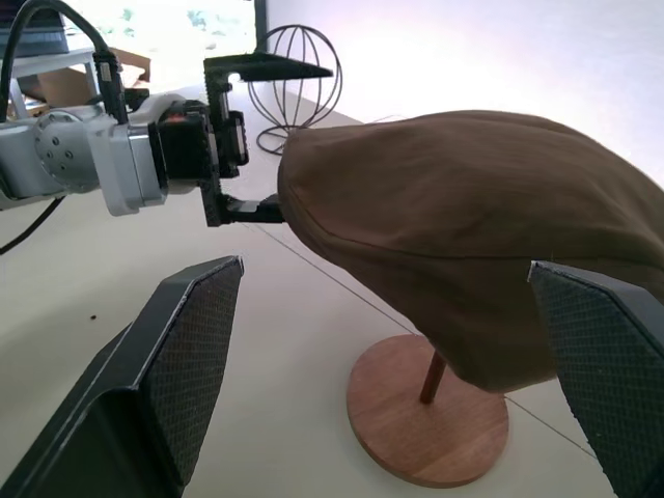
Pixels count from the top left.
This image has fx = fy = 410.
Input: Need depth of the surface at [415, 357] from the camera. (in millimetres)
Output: about 385 millimetres
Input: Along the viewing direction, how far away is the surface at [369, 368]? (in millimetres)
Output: about 373 millimetres
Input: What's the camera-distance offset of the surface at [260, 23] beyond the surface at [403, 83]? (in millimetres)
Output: about 216 millimetres
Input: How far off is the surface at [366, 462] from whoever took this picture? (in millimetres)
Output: about 318 millimetres
